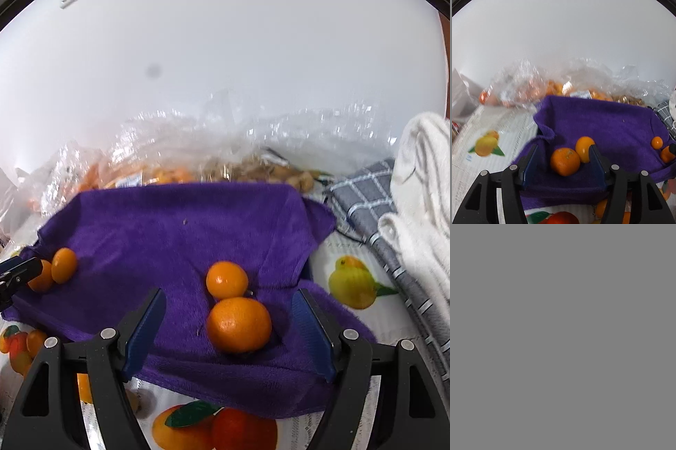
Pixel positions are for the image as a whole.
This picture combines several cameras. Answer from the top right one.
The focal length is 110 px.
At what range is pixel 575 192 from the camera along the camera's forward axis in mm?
88

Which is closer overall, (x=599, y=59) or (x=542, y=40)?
(x=542, y=40)

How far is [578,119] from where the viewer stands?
0.24 m

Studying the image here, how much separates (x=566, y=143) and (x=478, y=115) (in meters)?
0.25

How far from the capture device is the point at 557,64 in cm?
32.5

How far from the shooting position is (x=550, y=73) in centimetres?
29.2

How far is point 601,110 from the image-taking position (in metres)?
0.26

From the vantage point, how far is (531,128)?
20.8 centimetres

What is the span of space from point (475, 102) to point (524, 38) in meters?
0.31

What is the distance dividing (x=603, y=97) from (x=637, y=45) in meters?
0.28

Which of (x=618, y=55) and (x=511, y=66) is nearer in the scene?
(x=511, y=66)

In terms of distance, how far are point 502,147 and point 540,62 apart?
0.29 m

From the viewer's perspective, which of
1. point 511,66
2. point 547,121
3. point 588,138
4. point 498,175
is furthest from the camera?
point 511,66

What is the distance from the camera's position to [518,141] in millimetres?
178

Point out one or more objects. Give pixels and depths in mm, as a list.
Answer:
- large orange (565,161): 123 mm
- purple towel (600,120): 240 mm
- smaller orange (584,151): 142 mm

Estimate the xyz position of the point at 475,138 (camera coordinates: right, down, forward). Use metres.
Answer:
(-0.190, 0.052, 0.163)

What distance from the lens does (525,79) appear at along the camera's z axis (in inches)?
10.10

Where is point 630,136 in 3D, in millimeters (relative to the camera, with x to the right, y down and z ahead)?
(154, 53, 204)
